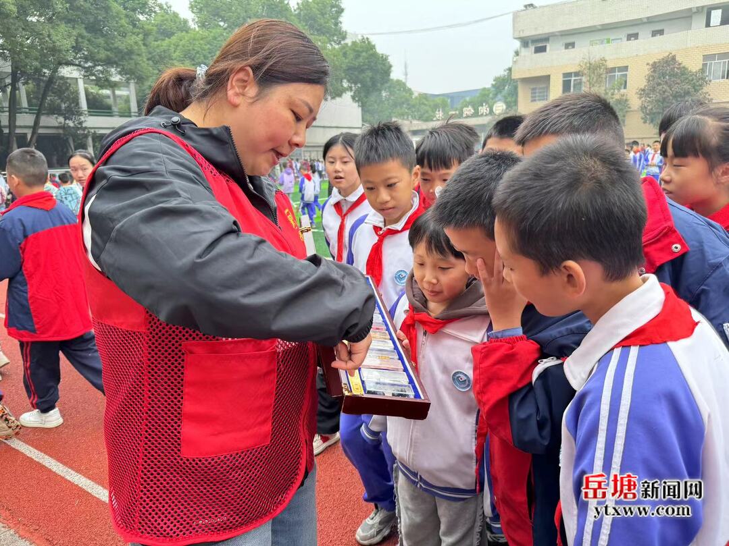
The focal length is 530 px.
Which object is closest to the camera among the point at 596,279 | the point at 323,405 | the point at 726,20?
the point at 596,279

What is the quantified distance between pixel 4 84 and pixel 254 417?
102 ft

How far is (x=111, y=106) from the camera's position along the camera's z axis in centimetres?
3252

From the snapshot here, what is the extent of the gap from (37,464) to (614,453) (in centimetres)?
376

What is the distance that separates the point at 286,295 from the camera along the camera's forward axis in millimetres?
970

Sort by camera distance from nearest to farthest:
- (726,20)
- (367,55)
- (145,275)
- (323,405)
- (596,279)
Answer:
(145,275) < (596,279) < (323,405) < (726,20) < (367,55)

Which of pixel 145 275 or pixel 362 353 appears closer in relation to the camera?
pixel 145 275

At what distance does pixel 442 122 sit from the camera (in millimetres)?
3629

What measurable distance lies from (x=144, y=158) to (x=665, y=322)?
1100mm

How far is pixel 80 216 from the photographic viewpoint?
1119 millimetres

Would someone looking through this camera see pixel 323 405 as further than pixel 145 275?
Yes

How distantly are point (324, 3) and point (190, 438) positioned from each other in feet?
180

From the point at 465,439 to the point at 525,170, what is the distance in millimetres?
1015

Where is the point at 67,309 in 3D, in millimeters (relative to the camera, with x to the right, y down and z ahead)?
(-2229, 274, 3948)

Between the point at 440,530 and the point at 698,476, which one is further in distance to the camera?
the point at 440,530

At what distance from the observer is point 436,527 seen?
6.66ft

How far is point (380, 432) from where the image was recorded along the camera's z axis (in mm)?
2426

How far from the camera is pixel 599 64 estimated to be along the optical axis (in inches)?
1432

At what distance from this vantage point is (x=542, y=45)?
42070 mm

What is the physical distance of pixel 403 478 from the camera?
2022 mm

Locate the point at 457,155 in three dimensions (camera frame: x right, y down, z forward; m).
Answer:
(0.57, -0.72, 3.21)

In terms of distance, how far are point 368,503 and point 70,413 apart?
2703mm

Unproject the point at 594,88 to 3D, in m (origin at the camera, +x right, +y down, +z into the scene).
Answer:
(15.88, -12.75, 36.32)
